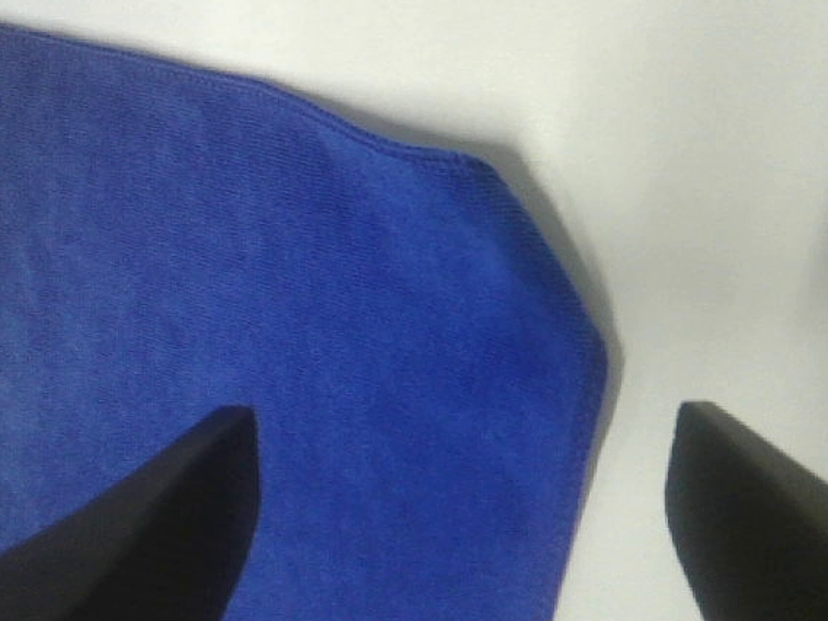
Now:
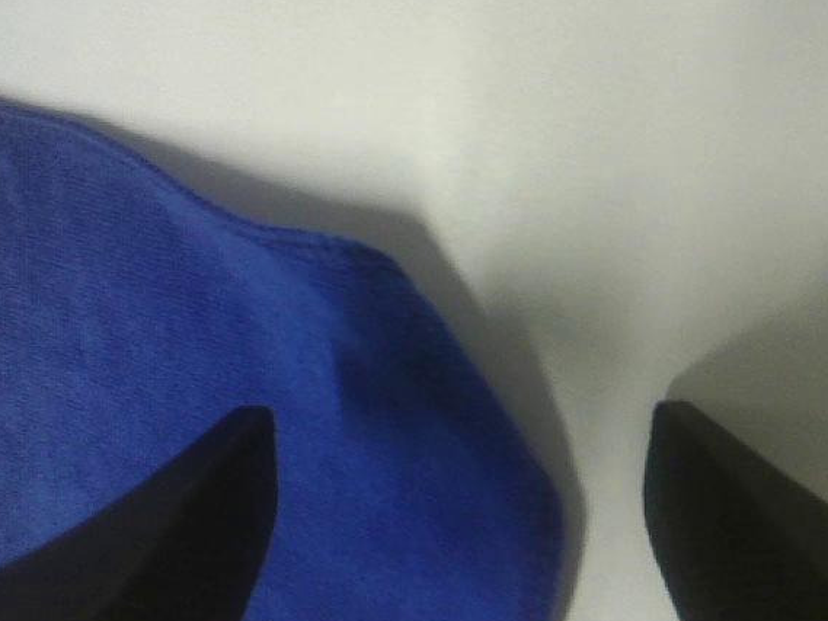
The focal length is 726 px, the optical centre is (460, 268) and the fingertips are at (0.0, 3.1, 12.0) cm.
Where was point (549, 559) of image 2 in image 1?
[597, 384]
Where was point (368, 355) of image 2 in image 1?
[475, 244]
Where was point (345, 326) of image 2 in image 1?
[462, 220]
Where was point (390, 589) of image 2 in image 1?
[474, 423]
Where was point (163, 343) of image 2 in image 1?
[311, 248]
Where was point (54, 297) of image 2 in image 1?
[225, 216]
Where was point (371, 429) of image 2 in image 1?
[469, 303]
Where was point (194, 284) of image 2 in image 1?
[339, 201]
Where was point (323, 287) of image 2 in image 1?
[452, 190]
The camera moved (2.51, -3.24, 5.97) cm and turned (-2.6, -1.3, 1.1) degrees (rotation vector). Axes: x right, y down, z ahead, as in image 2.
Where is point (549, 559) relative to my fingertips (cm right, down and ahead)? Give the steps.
Same point in image 1: (597, 384)
Lens distortion: small
Corrected for the turn = (597, 384) rotated by (2.6, 1.3, -1.1) degrees = (615, 348)
Parallax in y = 348 - 559 = -211 px
Pixels from centre = 348 - 268 = 80 px
Depth = (focal length × move down - pixels from centre × move ahead) / parallax = (726 × (-3.24) - 80 × 5.97) / (-211) = (-2352.24 - 477.6) / (-211) = -2829.84 / (-211) = 13.4 cm
Right of the camera = (x - centre x) × depth / focal length = (549 - 460) × 13.4 / 726 = 1.6 cm
Down from the camera = (y - centre y) × depth / focal length = (559 - 268) × 13.4 / 726 = 5.4 cm
From the fingertips = (right, down, depth) - fingertips = (1.6, 5.4, 13.4) - (0.0, 3.1, 12.0) = (1.6, 2.3, 1.4) cm
Is that point where the fingertips would close? no
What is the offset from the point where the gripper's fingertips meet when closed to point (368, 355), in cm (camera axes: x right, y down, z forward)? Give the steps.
Same point in image 1: (475, 244)
Lens distortion: small
Corrected for the turn = (475, 244) rotated by (2.6, 1.3, -1.1) degrees = (491, 210)
Parallax in y = 210 - 355 = -145 px
Pixels from centre = 210 - 268 = -58 px
Depth = (focal length × move down - pixels from centre × move ahead) / parallax = (726 × (-3.24) - (-58) × 5.97) / (-145) = (-2352.24 - (-346.26)) / (-145) = -2005.98 / (-145) = 13.8 cm
Right of the camera = (x - centre x) × depth / focal length = (368 - 460) × 13.8 / 726 = -1.7 cm
Down from the camera = (y - centre y) × depth / focal length = (355 - 268) × 13.8 / 726 = 1.7 cm
From the fingertips = (right, down, depth) - fingertips = (-1.7, 1.7, 13.8) - (0.0, 3.1, 12.0) = (-1.7, -1.4, 1.8) cm
Is that point where the fingertips would close? no
